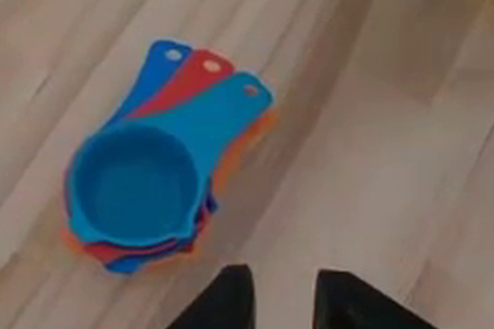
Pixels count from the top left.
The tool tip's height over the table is 324 mm.
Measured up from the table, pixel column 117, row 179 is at 51 mm.
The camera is 431 mm above the table.
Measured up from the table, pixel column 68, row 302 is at 0 mm.
